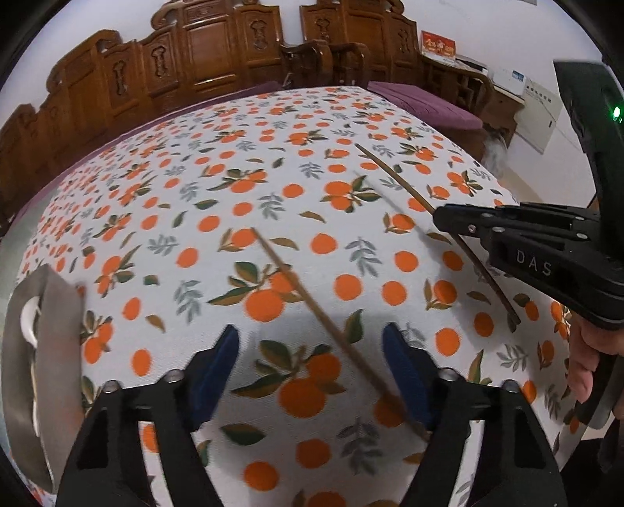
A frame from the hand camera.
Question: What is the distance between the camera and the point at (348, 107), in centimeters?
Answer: Around 39.0 centimeters.

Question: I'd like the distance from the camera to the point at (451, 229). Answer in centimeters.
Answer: About 14.7 centimeters from the camera.

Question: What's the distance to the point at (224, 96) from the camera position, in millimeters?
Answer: That's 821 millimeters.

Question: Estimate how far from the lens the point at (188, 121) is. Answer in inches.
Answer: Its depth is about 15.3 inches.

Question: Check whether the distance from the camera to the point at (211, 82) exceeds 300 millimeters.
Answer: yes

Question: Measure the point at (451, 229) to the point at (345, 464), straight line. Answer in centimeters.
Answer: I get 16.6 centimeters.

